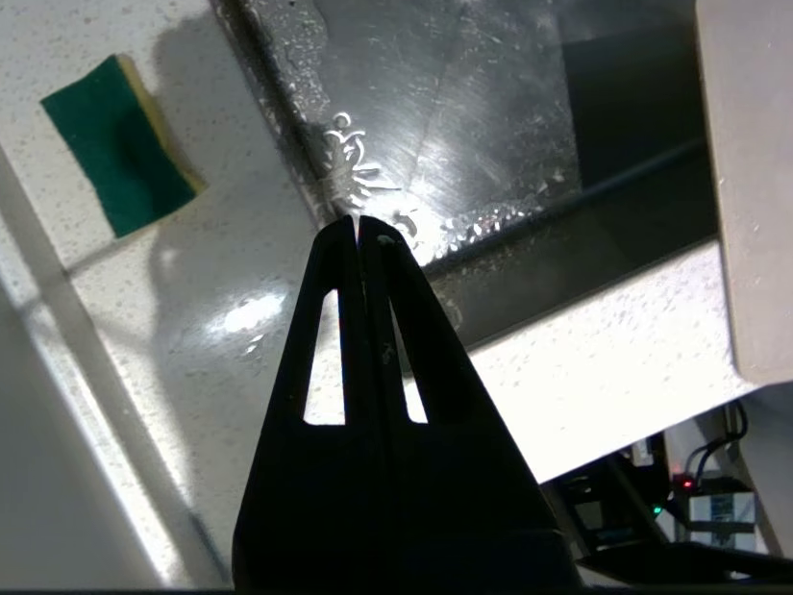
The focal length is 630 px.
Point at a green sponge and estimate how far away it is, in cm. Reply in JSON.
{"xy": [103, 111], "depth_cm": 38.0}
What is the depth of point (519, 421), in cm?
39.7
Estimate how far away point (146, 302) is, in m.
0.394
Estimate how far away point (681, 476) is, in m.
1.008
